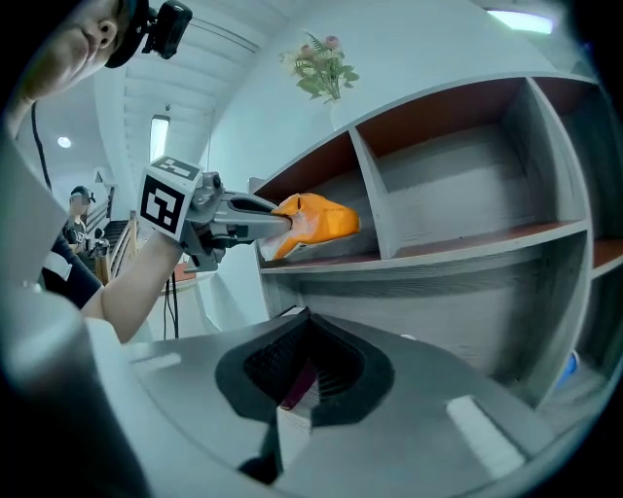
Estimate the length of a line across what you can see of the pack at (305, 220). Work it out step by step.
True size ≈ 7.0 cm
Opposite edges: (296, 193), (313, 243)
Size in pixels = √((313 − 296)² + (243 − 193)²) = 53 px
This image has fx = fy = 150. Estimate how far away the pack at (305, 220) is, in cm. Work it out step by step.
Depth = focal length × true size ÷ size in pixels = 150 × 7.0 ÷ 53 = 19.8 cm
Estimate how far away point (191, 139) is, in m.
1.486
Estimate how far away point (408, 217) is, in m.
0.264
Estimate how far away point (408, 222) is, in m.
0.264
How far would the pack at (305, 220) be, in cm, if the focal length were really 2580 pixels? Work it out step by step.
Depth = focal length × true size ÷ size in pixels = 2580 × 7.0 ÷ 53 = 340.8 cm
